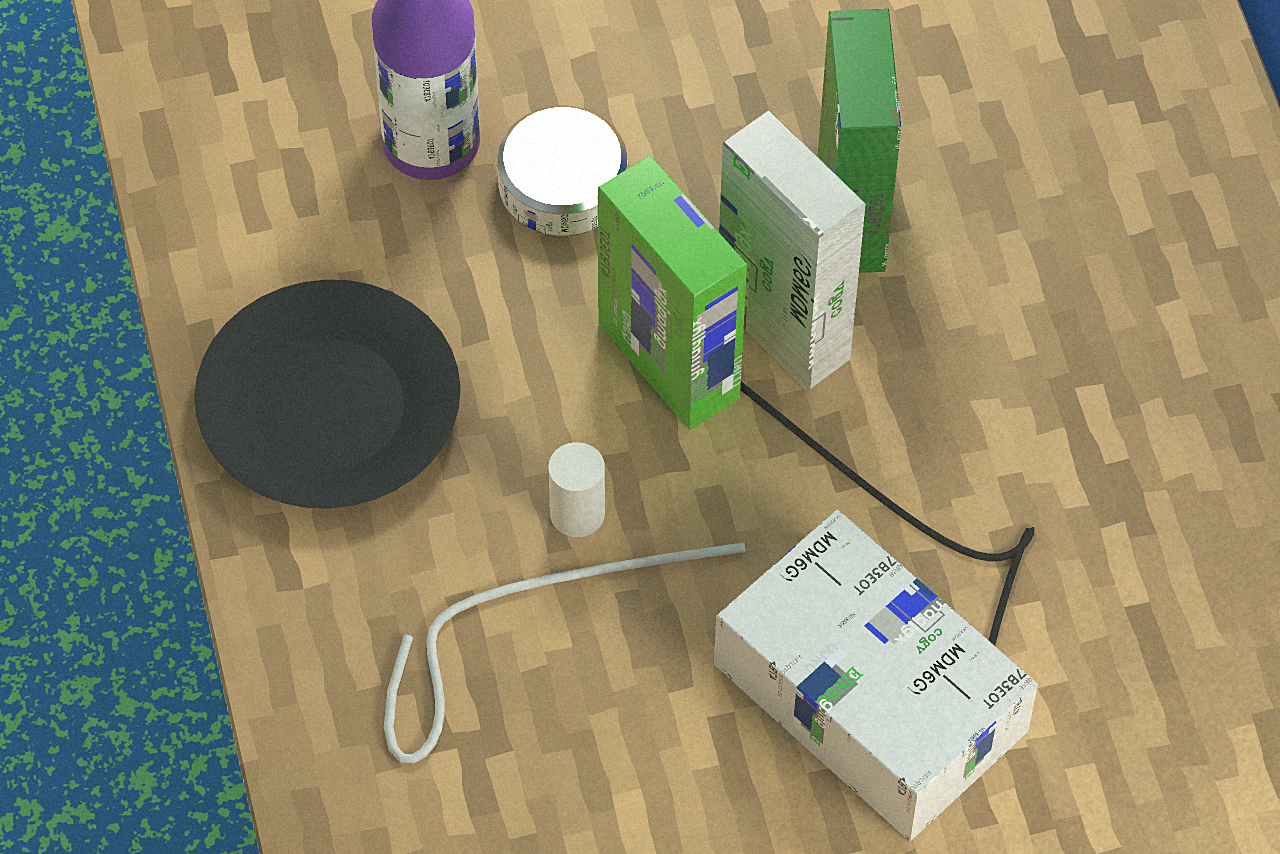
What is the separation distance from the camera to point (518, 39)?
2.749 m

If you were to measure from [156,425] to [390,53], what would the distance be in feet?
2.729

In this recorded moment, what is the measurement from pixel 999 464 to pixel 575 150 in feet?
1.140

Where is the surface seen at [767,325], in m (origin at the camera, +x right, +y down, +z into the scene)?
(0.081, -0.065, 2.599)

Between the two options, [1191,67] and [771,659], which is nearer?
[771,659]

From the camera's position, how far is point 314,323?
2625 millimetres

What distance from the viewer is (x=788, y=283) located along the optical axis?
2.531 meters

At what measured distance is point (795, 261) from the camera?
250.2 cm

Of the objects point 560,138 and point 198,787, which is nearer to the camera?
point 560,138

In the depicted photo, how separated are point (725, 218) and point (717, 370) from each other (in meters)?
0.095

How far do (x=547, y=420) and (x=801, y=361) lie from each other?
0.546ft

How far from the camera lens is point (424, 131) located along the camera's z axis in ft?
8.668

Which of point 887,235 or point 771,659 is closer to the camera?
point 771,659

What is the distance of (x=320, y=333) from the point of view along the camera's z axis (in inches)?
103.34

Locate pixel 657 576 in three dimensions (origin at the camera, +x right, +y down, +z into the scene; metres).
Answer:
(0.011, 0.093, 2.545)

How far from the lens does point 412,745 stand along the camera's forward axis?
8.155 ft

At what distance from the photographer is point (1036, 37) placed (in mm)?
2752
